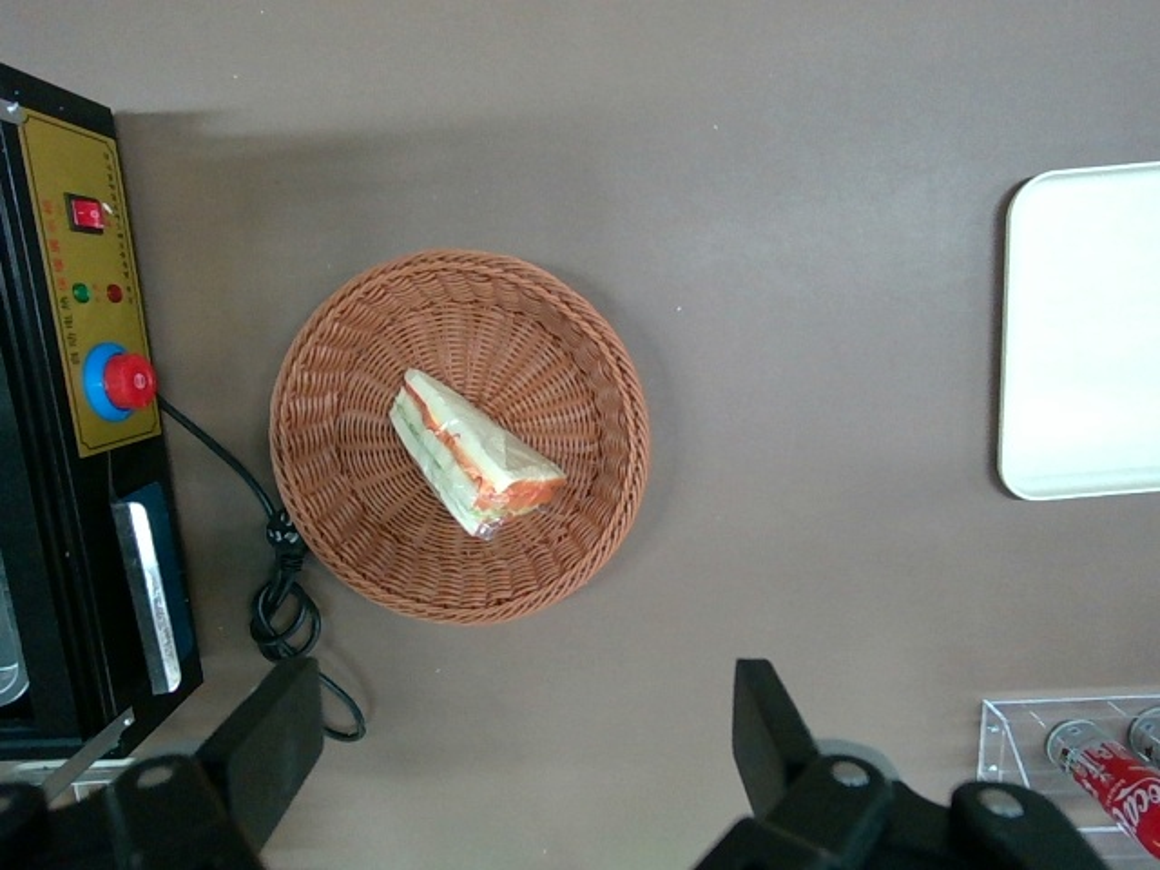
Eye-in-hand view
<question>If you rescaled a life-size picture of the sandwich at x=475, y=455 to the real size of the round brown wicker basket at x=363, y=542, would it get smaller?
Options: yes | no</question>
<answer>no</answer>
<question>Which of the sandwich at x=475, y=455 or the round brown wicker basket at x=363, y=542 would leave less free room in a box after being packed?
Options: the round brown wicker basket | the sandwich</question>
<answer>the round brown wicker basket</answer>
